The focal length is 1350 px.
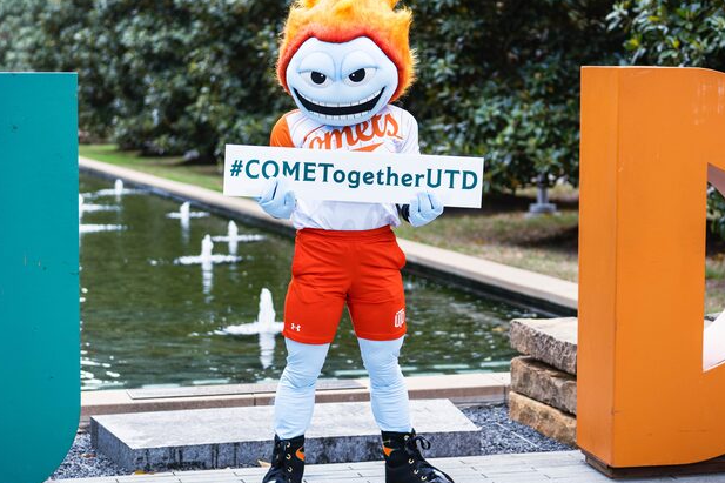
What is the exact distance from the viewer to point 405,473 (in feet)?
17.5

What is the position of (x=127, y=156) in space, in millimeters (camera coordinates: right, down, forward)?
(-6161, -2218, 35483)

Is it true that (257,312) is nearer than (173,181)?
Yes

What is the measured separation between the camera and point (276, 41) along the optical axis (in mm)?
19315

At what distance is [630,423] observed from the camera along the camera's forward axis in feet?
18.0

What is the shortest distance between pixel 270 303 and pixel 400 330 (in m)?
5.02

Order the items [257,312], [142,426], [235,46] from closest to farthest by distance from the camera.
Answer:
[142,426] < [257,312] < [235,46]

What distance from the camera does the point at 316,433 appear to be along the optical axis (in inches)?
243

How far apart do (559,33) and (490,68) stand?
96 centimetres

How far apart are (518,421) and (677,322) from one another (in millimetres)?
1561

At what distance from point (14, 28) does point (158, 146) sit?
22188 mm

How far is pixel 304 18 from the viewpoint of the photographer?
5348 millimetres

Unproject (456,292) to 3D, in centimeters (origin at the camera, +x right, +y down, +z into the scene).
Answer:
(84, 45, 1212)

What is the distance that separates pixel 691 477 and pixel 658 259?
955 millimetres

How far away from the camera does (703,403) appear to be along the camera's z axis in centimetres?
561

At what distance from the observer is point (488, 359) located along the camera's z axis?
917 centimetres

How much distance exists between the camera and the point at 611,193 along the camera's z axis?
5.41 meters

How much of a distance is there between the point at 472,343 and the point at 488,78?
6042 millimetres

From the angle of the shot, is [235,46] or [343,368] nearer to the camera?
[343,368]

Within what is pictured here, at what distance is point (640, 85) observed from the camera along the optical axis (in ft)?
17.6

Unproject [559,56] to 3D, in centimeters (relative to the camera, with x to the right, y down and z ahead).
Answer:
(211, -197, 1442)

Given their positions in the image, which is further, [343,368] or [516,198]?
[516,198]

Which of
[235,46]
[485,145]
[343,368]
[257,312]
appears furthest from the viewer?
[235,46]
